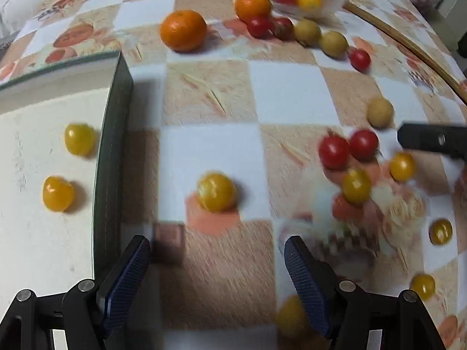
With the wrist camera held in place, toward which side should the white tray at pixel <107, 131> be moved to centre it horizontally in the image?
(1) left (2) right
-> 2
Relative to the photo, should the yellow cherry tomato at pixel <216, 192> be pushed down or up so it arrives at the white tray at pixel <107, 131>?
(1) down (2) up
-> 2
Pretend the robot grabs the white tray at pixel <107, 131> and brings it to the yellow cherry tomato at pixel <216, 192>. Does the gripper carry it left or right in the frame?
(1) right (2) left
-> 1
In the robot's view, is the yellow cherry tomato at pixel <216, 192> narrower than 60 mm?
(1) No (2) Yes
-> 2
